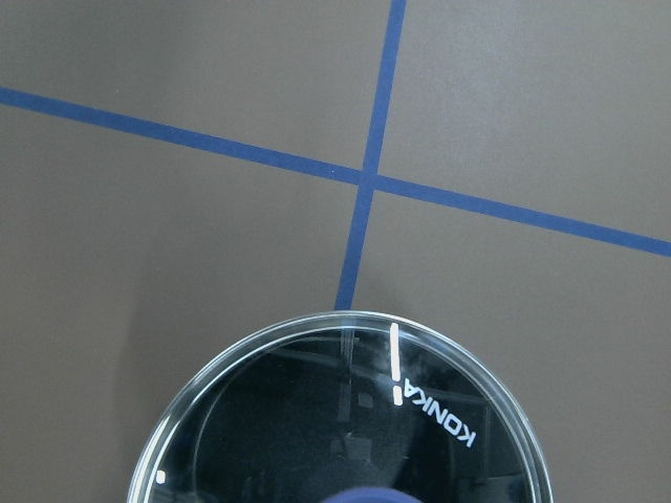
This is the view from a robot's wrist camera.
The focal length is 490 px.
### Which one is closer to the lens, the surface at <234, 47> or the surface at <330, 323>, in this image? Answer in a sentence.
Checking the surface at <234, 47> against the surface at <330, 323>, the one with less depth is the surface at <330, 323>.

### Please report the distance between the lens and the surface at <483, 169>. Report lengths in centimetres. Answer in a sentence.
The estimated depth of the surface at <483, 169> from the camera is 31.9 cm.

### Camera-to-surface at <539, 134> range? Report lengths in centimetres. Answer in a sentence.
From the viewpoint of this photo, the surface at <539, 134> is 32.7 cm away.

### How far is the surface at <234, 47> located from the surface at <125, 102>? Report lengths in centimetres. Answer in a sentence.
In the real scene, the surface at <234, 47> and the surface at <125, 102> are separated by 7.6 cm, point to point.

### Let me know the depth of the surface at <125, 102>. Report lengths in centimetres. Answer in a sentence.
The distance from the camera to the surface at <125, 102> comes out to 29.9 cm.

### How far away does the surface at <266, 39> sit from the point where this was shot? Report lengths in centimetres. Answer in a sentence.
The surface at <266, 39> is at a depth of 31.4 cm.

